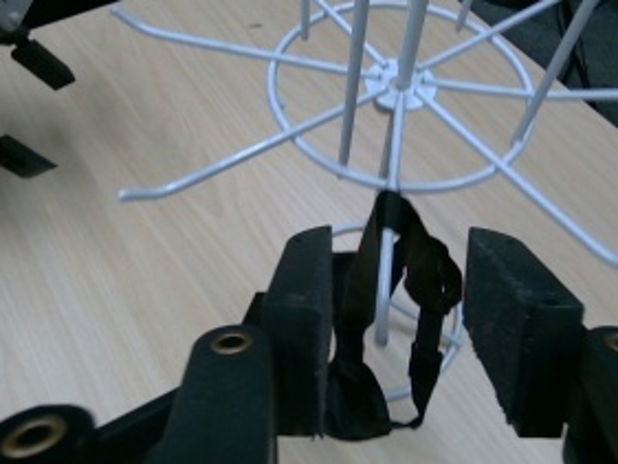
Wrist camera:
Q1. How far is it from pixel x=64, y=260 over to the rack located at x=399, y=82? Round it.
A1. I get 30 centimetres.

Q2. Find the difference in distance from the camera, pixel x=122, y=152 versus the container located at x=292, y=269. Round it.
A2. This photo doesn't show any container.

Q3. What's the range from the camera to pixel x=410, y=31? Round it.
A3. About 16 centimetres from the camera.

